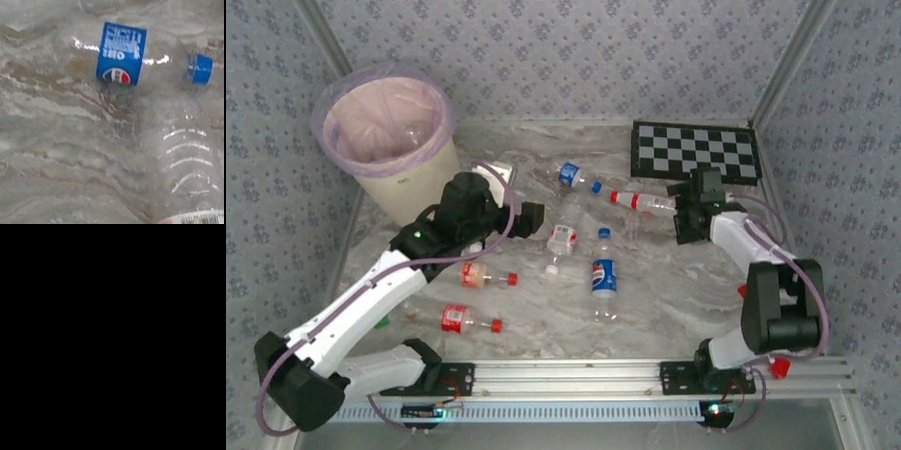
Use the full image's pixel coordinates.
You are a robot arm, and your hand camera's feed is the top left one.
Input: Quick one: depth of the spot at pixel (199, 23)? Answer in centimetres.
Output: 49.0 centimetres
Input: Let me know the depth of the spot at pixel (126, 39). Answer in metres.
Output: 0.388 metres
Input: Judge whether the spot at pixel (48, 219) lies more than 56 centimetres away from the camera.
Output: no
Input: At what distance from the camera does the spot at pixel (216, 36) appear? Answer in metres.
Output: 0.479 metres
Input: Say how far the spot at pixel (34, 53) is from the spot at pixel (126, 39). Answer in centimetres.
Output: 11.2 centimetres
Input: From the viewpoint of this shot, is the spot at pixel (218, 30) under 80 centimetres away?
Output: yes
